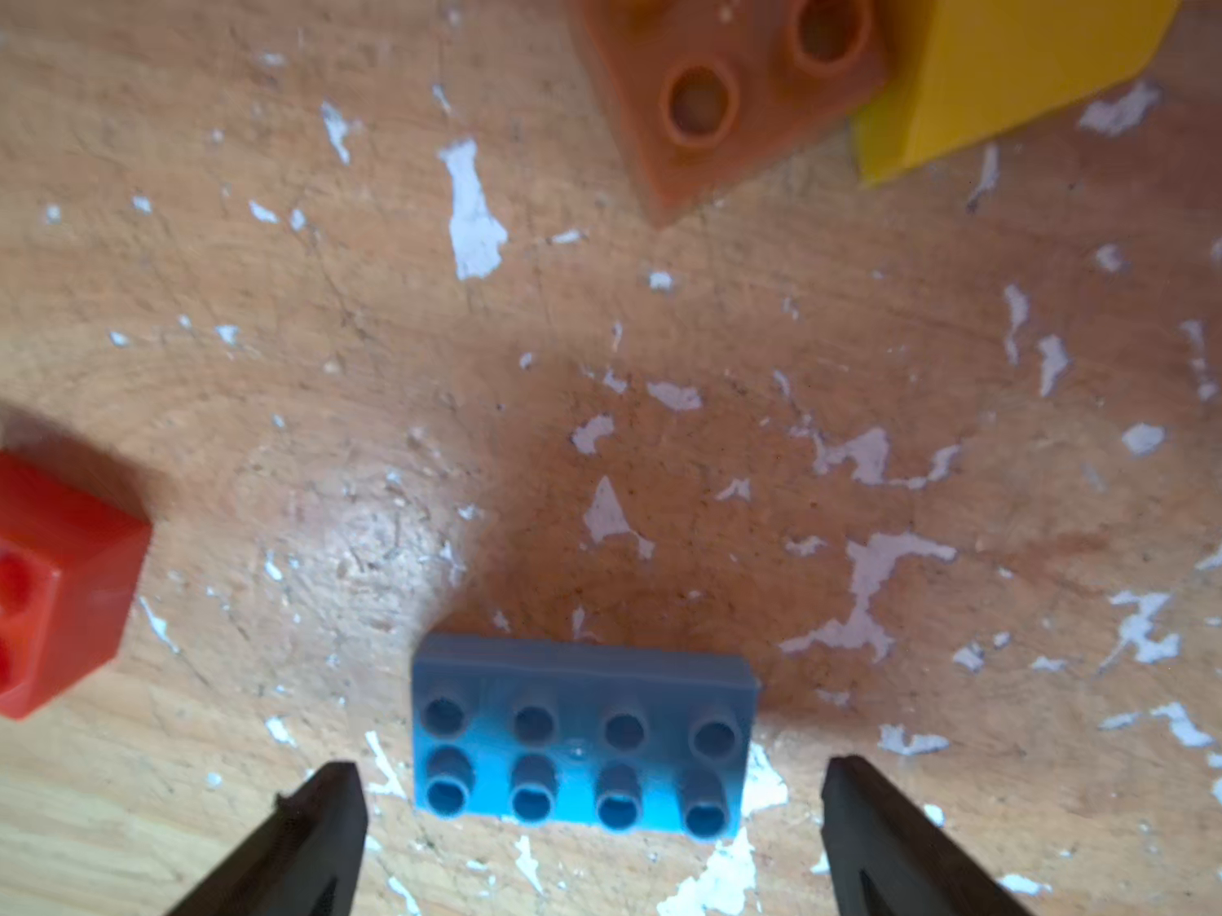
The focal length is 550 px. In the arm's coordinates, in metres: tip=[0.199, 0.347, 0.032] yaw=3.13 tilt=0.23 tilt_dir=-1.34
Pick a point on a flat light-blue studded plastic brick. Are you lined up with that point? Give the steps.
Flat light-blue studded plastic brick: at (575, 736)
Spot straight below the gripper: (596, 777)
Error right in the image ≈ -0.004 m
Error up in the image ≈ 0.007 m
Image right, in the arm's axes = (cos(yaw), sin(yaw)) = (cos(3.13), sin(3.13)) = (-1.000, 0.012)
Image up, in the arm's axes = (-sin(yaw), cos(yaw)) = (-0.012, -1.000)
Move = error right * image right + error up * image up = -0.004 * (-1.000, 0.012) + 0.007 * (-0.012, -1.000) = (0.004, -0.007) m
Target = tip + move = (0.199, 0.347) + (0.004, -0.007) = (0.203, 0.340) m
Length of the move = sqrt(0.004^2 + (-0.007)^2) = 0.008 m
Lined up (within 0.02 m)? 0.008 < 0.02, so yes
